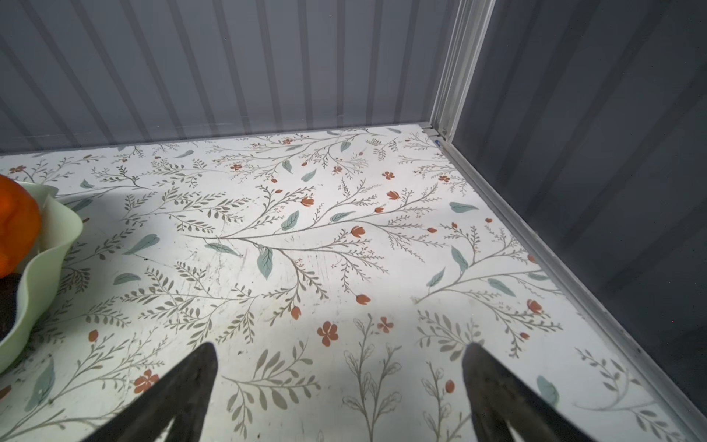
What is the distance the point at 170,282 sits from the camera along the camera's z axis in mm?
223

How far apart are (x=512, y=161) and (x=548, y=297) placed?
20.3 cm

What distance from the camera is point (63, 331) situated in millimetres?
192

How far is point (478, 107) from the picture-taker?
0.407m

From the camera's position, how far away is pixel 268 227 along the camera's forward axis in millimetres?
271

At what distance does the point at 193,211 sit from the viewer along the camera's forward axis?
0.287 m

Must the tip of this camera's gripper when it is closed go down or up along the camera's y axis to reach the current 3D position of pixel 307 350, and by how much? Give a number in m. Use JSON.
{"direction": "down", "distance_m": 0.044}

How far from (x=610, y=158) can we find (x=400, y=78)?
1.005 ft

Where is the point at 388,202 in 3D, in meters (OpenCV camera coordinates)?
(0.056, -0.015, 0.300)

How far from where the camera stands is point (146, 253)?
0.245m

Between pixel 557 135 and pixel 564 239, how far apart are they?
11.3 cm

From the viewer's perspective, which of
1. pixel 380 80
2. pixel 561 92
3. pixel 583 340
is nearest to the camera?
pixel 583 340

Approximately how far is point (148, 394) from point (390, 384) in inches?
5.83

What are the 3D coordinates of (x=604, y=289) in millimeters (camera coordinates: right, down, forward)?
(266, 70, 250)

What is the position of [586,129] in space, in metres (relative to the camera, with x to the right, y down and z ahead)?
(0.253, -0.083, 0.256)

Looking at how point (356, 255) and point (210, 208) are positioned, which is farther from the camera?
point (210, 208)

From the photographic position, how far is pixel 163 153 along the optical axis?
37.2cm

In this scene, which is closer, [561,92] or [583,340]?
[583,340]

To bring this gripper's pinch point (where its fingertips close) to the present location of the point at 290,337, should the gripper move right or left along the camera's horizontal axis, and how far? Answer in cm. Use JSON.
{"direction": "left", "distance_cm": 3.9}

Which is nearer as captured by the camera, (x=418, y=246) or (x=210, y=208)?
(x=418, y=246)

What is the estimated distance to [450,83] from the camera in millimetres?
441

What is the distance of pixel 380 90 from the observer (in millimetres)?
443

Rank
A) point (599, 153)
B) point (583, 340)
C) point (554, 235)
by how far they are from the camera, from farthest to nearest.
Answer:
point (554, 235), point (599, 153), point (583, 340)

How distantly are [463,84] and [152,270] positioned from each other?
50.7cm

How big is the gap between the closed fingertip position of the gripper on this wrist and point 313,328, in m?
0.109

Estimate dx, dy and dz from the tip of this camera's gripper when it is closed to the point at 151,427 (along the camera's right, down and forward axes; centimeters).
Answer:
(-4.5, -0.2, -3.4)

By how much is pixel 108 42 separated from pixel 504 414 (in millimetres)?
537
